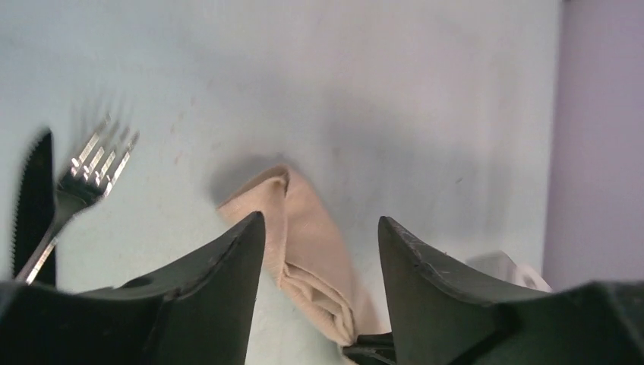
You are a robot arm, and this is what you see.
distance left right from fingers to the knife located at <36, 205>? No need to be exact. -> Around 17 centimetres to the left.
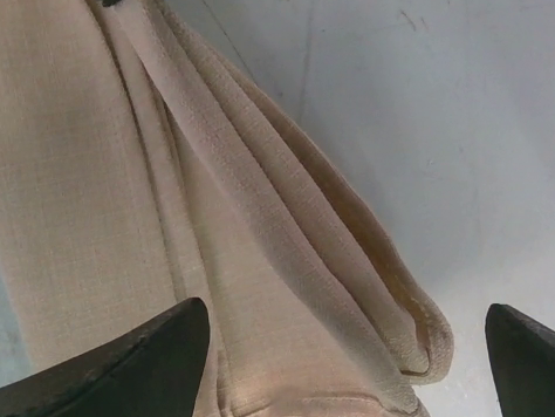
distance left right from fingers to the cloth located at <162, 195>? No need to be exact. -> Around 8 centimetres to the left.
